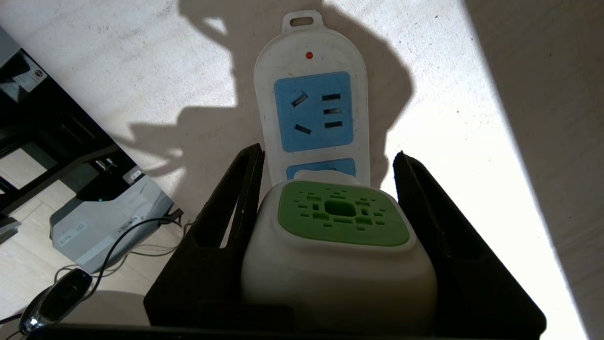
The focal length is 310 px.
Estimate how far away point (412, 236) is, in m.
0.082
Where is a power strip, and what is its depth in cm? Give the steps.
Pixel: (309, 71)
Edge pixels: (258, 100), (367, 97)
Span in pixels = sqrt((367 - 258)^2 + (100 - 97)^2) = 109 px
Physical span ≈ 5.5 cm
Depth = focal length * physical span / span in pixels = 310 * 5.5 / 109 = 15.6 cm
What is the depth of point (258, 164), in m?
0.118
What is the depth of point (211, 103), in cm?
17.7
